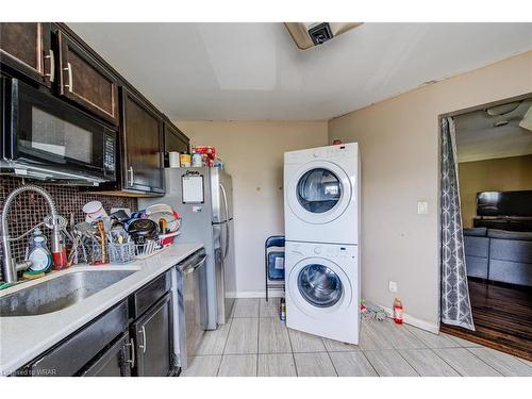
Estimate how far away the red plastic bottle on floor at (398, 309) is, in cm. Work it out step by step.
Edges: (398, 296), (397, 324)
Real size ~ 27.2 cm
Size in the image = sqrt((398 - 397)**2 + (324 - 296)**2) = 28 px
Focal length ~ 220 px
Depth = focal length * real size / size in the image = 220 * 27.2 / 28 = 213.7 cm
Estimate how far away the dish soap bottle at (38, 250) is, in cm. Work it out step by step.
Edges: (37, 227), (40, 272)
Real size ~ 24.7 cm
Size in the image = sqrt((40 - 37)**2 + (272 - 227)**2) = 45 px
Depth = focal length * real size / size in the image = 220 * 24.7 / 45 = 120.8 cm
